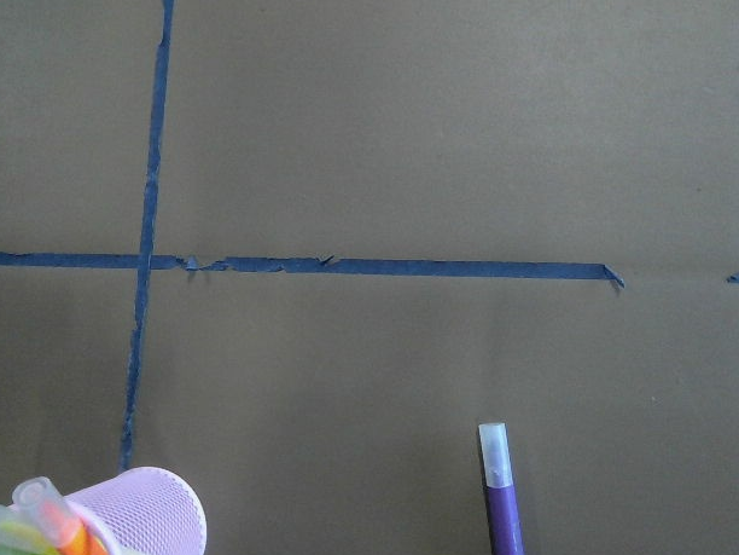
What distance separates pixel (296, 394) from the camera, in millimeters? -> 364mm
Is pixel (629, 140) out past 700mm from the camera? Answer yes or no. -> no
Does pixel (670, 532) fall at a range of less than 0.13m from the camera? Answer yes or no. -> no
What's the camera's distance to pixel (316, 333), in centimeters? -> 36.7cm
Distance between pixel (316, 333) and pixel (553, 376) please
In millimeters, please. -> 152mm
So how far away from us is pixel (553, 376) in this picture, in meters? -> 0.342m
